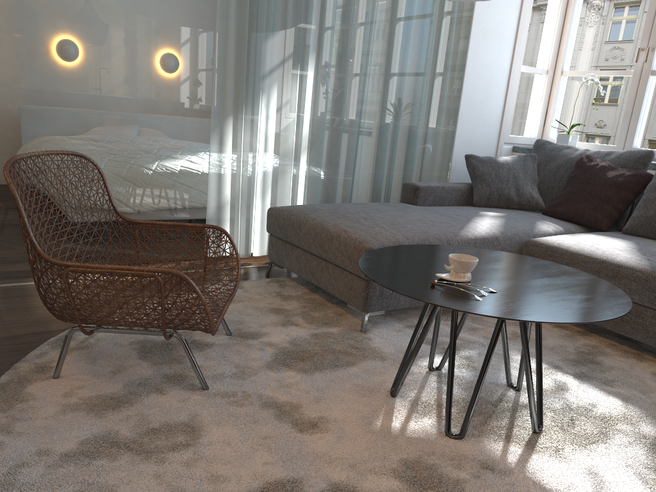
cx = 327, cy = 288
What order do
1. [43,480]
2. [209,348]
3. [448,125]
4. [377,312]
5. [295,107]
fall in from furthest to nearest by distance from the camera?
[448,125] → [295,107] → [377,312] → [209,348] → [43,480]

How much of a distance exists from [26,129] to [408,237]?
181cm

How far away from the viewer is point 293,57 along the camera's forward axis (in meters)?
3.19

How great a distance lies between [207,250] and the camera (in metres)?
2.35

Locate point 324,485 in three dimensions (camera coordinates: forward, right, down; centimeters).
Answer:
(147, -1, 51)

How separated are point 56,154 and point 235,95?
4.15ft

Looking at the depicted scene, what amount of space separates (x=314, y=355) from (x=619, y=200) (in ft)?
6.82

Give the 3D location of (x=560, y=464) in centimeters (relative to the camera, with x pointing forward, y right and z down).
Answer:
(166, 68, 51)

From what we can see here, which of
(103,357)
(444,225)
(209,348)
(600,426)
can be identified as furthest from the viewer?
(444,225)

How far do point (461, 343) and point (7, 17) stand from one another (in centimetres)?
242

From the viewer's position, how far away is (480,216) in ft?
10.5

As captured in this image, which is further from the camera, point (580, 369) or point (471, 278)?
point (580, 369)

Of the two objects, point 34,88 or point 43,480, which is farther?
point 34,88

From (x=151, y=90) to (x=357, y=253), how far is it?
1361 millimetres

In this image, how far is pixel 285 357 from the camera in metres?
2.20

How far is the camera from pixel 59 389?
182 centimetres

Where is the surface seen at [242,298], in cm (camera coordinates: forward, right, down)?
(283, -43, 5)

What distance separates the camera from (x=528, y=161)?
374cm

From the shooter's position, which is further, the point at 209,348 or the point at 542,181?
the point at 542,181

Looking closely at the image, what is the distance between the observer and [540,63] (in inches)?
1442

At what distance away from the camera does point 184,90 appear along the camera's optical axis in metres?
2.92

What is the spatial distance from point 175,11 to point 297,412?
2.11 m

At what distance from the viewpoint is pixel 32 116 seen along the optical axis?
259 centimetres
